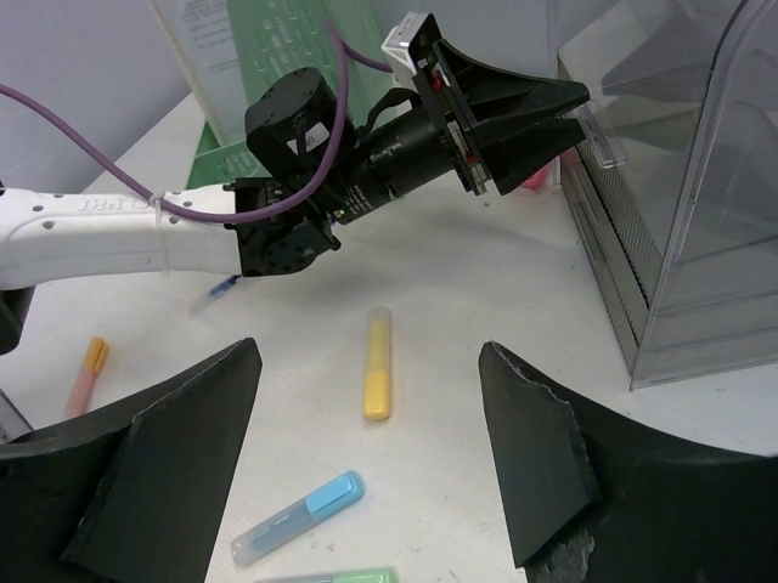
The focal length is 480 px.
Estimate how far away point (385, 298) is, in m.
0.50
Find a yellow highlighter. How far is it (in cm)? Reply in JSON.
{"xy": [377, 406], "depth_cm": 41.6}
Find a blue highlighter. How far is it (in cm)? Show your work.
Pixel: (344, 491)
Edges: (233, 556), (360, 481)
Size in the image = √((360 − 233)² + (556 − 481)²) = 147 px
True size ≈ 12.4 cm
Depth = focal length × true size ÷ size in the image = 480 × 12.4 ÷ 147 = 40.5 cm
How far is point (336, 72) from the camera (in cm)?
45.1
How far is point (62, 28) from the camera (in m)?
0.77
